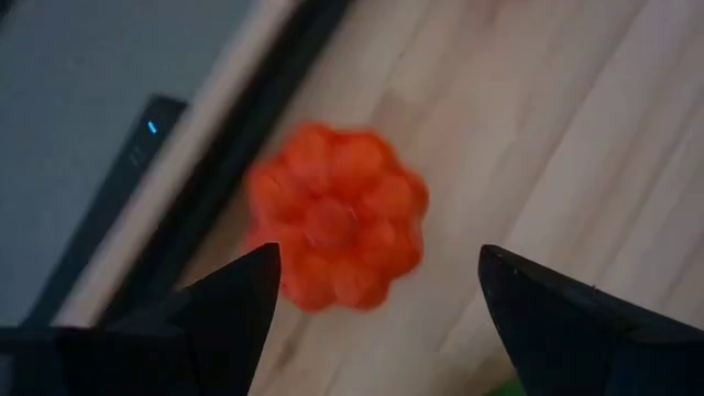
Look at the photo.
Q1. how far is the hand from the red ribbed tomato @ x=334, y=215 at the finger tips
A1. About 0.04m straight-line.

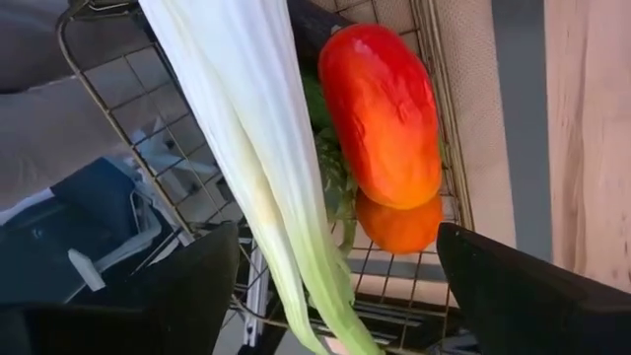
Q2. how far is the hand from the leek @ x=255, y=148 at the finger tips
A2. About 0.04m straight-line.

